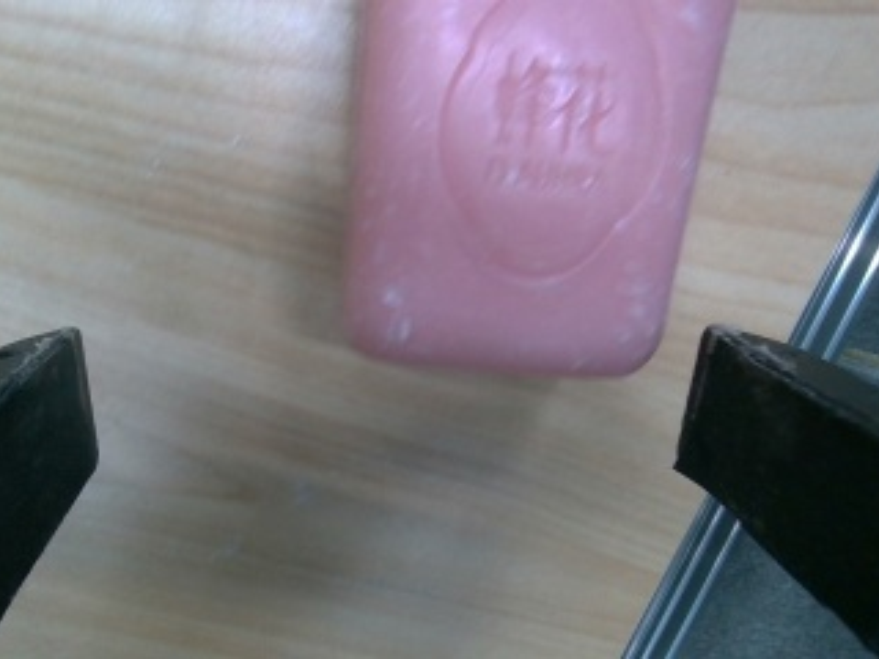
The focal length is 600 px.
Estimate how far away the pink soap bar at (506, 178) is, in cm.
9.0
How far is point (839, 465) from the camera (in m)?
0.065
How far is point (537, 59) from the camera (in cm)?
8.3
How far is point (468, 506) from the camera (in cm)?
13.2
